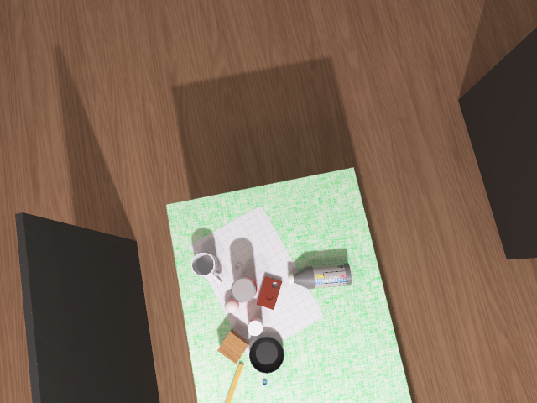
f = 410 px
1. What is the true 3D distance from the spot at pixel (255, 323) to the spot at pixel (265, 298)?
0.085 metres
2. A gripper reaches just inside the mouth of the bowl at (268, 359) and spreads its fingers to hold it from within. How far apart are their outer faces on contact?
0.093 metres
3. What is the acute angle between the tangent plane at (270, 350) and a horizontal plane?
0 deg
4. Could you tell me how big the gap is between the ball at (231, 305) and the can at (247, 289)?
0.008 metres
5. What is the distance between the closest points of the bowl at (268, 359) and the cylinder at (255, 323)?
0.012 metres
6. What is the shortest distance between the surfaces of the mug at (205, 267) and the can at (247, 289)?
0.035 metres
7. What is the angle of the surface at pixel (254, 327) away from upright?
90 deg
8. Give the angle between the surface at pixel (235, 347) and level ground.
0 deg
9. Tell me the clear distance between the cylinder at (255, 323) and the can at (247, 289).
0.053 metres
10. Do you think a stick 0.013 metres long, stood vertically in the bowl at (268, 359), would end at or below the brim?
Yep
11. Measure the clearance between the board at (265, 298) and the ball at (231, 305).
0.049 metres
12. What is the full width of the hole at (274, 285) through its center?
0.018 metres
